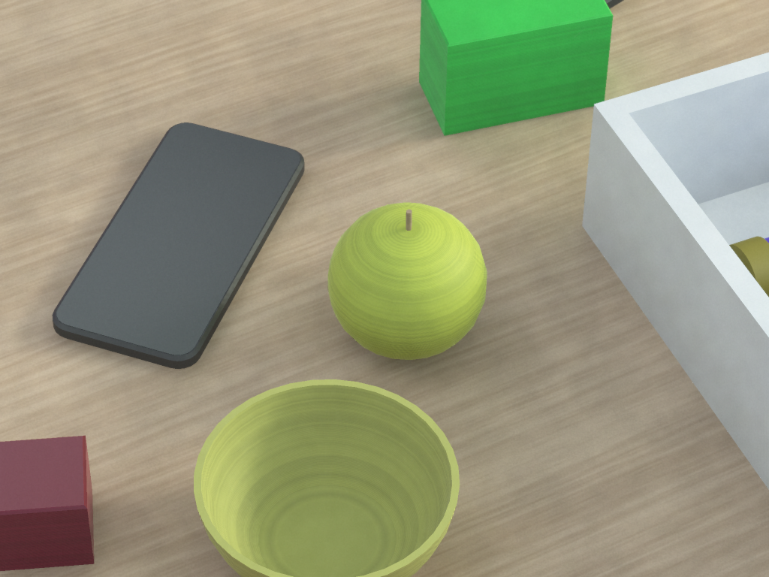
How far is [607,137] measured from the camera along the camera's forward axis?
3.434 ft

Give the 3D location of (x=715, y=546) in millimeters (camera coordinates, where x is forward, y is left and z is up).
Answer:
(976, -135, -105)

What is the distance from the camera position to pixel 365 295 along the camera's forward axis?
100.6 centimetres

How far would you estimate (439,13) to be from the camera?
3.669 feet

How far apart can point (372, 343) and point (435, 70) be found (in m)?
0.173

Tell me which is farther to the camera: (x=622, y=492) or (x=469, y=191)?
(x=469, y=191)

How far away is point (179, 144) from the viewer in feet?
3.698

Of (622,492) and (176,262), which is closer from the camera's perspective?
(622,492)

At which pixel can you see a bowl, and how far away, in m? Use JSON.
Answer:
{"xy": [327, 483], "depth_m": 0.990}

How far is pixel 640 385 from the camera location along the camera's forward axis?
1036 millimetres

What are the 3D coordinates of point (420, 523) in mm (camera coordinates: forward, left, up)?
(965, -14, -95)

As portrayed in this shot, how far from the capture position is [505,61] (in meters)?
1.121

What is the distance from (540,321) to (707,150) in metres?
0.112

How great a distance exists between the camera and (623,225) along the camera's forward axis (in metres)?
1.058

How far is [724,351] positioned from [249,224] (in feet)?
0.755

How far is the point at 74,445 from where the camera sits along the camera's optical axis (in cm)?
96.0

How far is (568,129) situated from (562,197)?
48mm

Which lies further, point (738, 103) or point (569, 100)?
point (569, 100)
